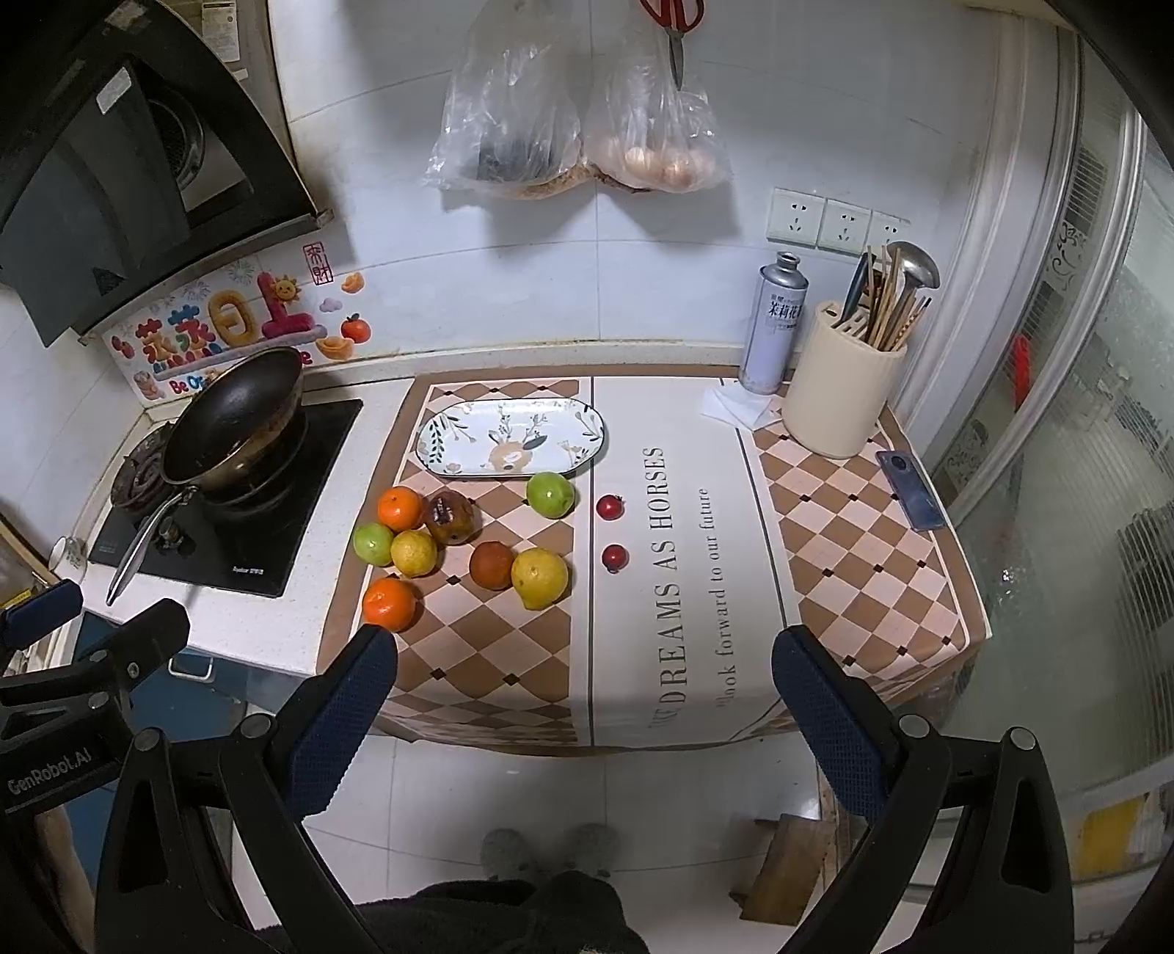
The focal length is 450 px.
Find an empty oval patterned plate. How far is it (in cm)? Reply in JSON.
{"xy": [512, 439], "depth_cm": 66.7}
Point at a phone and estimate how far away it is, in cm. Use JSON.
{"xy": [910, 490], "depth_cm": 57.5}
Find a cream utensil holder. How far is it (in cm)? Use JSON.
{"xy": [844, 397], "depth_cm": 54.8}
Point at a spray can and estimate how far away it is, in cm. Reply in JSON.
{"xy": [773, 335], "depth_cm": 63.2}
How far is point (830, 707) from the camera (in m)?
0.08
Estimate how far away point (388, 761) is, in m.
1.04
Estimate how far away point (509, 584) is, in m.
0.51
